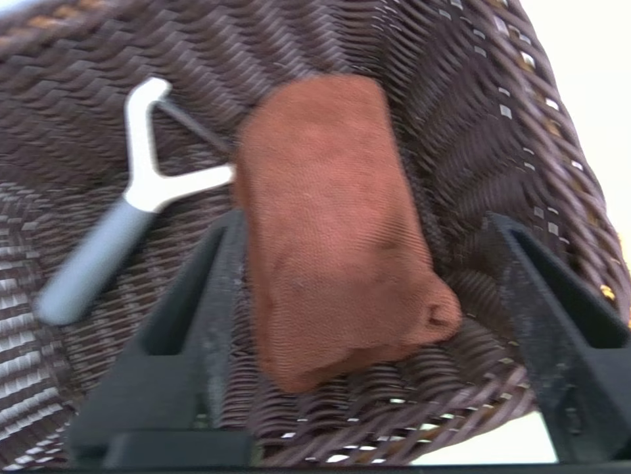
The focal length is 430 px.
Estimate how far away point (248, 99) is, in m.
0.236
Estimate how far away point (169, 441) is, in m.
0.063
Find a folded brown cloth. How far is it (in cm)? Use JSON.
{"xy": [327, 224], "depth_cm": 16.8}
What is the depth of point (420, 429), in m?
0.139
